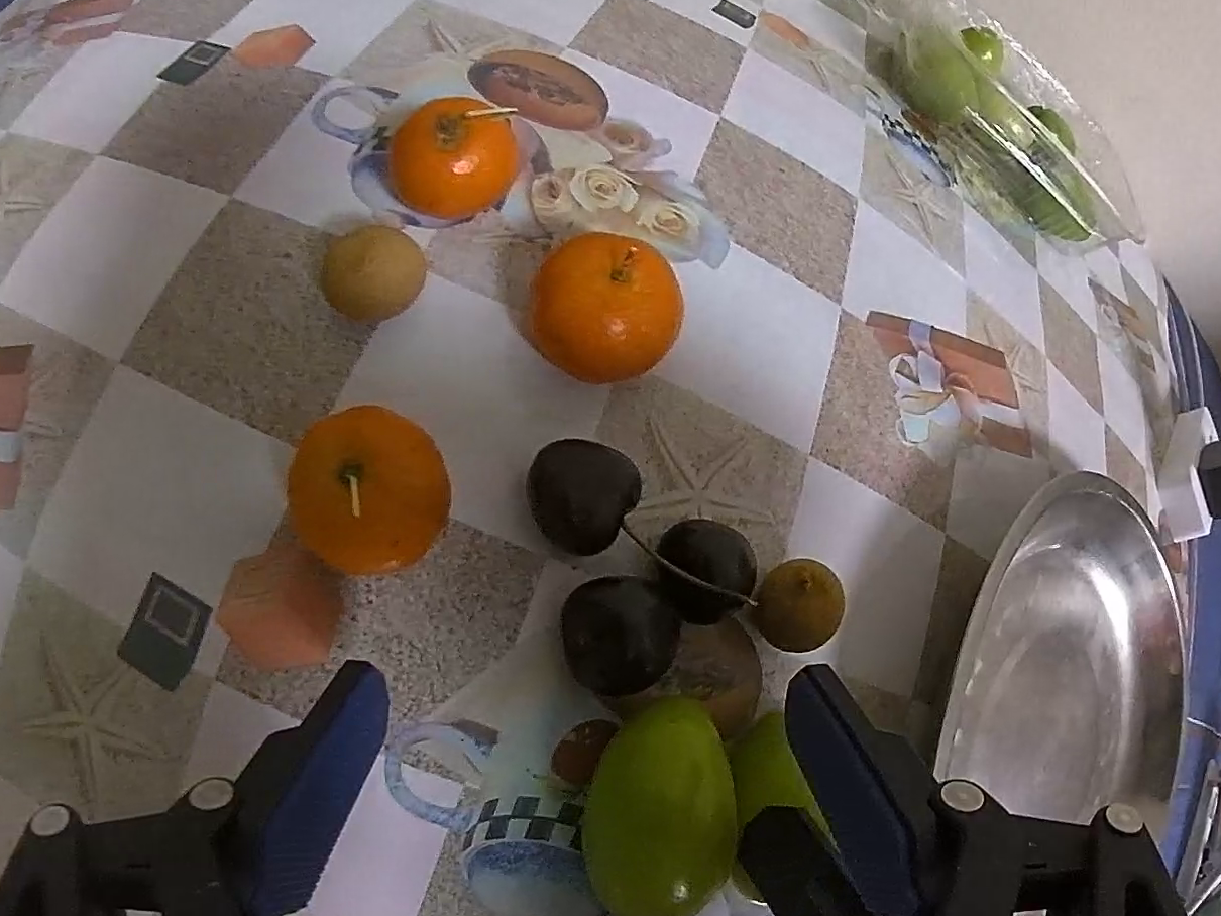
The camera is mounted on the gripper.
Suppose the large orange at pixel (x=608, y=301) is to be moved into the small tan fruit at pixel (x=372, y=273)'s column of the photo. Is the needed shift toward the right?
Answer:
No
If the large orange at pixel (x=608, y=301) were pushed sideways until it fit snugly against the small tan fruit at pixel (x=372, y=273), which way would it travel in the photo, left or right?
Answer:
Left
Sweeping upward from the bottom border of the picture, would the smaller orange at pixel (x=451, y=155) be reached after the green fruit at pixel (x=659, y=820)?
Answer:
Yes
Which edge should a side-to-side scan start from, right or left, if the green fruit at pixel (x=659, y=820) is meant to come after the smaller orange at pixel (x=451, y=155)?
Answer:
Left
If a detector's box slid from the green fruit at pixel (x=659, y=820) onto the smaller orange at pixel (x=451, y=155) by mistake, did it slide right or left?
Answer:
Left
